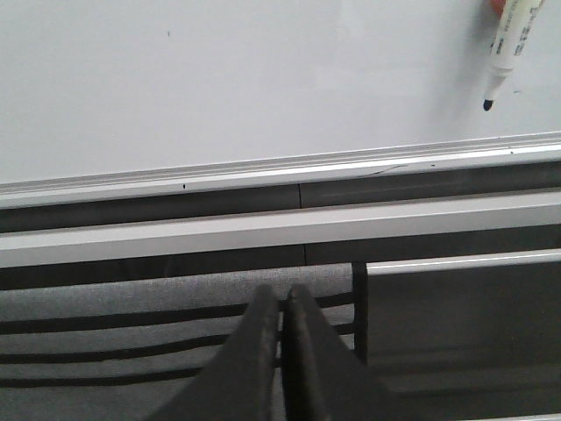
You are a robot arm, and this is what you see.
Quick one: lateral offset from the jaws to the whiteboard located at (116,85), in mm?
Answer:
left by 94 mm
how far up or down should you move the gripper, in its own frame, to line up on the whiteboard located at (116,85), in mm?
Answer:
up by 41 mm
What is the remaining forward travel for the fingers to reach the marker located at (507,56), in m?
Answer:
0.131 m
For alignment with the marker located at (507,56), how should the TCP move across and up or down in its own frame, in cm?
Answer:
right by 11.6 cm, then up by 5.9 cm
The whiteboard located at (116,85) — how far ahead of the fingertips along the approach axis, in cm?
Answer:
16.5 cm
